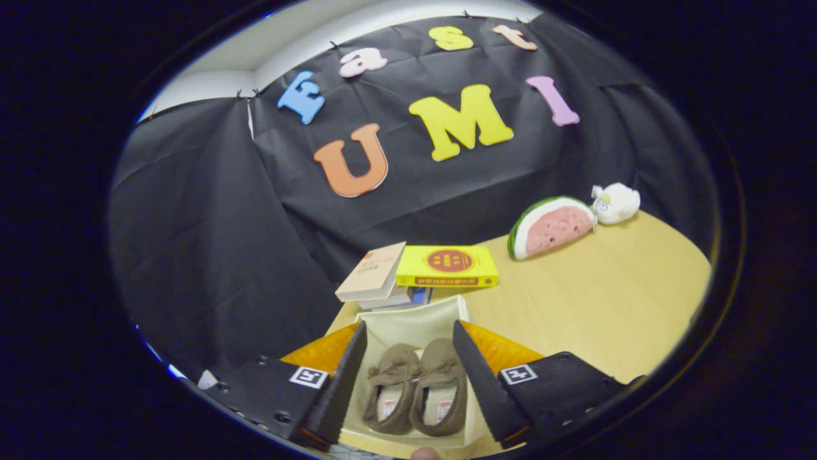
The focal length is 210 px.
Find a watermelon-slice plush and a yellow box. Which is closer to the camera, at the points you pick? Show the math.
Watermelon-slice plush: at (560, 218), depth: about 49.8 cm
Yellow box: at (435, 266), depth: about 54.9 cm
Comparison: 49.8 < 54.9
Closer: watermelon-slice plush
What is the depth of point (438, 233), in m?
0.895
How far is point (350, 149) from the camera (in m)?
0.805
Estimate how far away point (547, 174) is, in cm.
73.2
